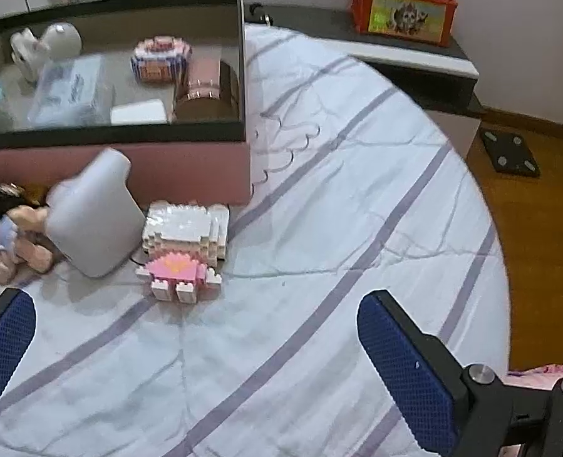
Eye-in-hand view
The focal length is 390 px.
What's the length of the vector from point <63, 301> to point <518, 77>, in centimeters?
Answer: 179.8
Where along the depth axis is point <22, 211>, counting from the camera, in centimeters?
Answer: 16.9
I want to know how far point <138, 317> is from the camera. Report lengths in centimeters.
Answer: 17.9
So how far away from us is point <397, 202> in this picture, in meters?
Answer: 0.236
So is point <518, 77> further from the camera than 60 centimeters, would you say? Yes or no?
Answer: yes
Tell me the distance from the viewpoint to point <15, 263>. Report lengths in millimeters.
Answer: 181
